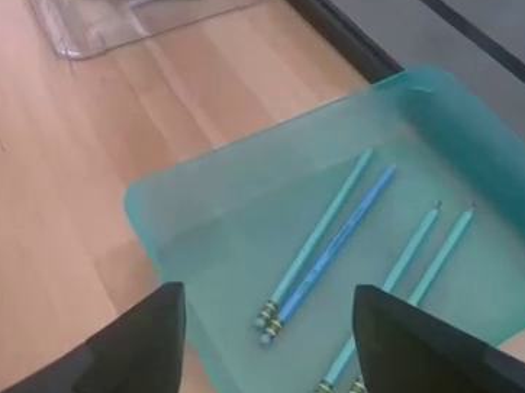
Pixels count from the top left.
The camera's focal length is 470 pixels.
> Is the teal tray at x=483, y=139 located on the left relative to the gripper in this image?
No.
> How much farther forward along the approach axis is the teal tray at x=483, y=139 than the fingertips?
10 inches.
